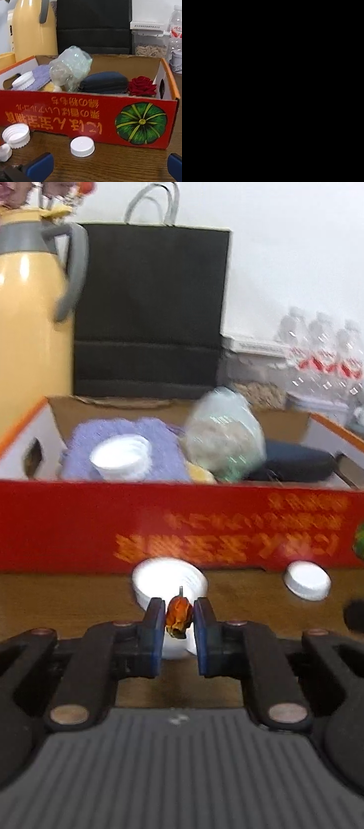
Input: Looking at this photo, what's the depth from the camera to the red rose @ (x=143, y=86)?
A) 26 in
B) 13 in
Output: B
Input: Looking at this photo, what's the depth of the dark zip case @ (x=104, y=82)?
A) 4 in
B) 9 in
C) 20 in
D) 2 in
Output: B
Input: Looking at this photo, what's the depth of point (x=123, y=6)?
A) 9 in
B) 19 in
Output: B
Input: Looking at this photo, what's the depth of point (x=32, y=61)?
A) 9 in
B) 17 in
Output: B
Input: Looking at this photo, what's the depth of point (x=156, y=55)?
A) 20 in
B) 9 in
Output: A
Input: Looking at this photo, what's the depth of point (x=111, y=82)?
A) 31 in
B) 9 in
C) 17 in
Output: B
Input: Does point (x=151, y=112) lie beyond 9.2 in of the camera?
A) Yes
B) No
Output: B
